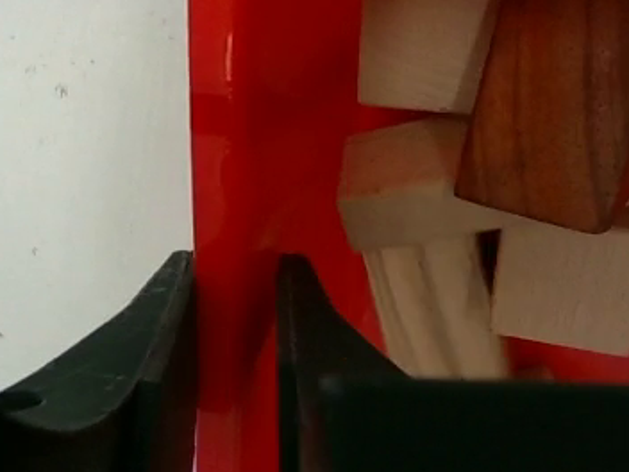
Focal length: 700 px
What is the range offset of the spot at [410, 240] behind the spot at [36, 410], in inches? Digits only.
3
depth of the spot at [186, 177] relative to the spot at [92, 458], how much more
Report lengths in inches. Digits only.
6
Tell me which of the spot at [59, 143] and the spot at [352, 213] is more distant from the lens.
spot at [59, 143]
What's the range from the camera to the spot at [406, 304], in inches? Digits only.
6
